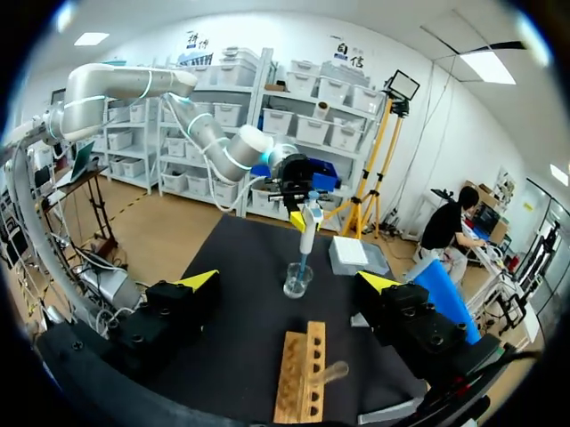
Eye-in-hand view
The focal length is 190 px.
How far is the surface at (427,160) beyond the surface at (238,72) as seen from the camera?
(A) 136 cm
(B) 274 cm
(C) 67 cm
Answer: C
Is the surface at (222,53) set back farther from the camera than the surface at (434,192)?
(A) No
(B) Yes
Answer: A
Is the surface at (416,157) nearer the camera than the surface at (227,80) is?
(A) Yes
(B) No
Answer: B
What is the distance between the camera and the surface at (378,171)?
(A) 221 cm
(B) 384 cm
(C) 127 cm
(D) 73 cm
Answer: A
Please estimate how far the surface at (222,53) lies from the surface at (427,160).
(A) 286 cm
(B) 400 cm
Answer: A
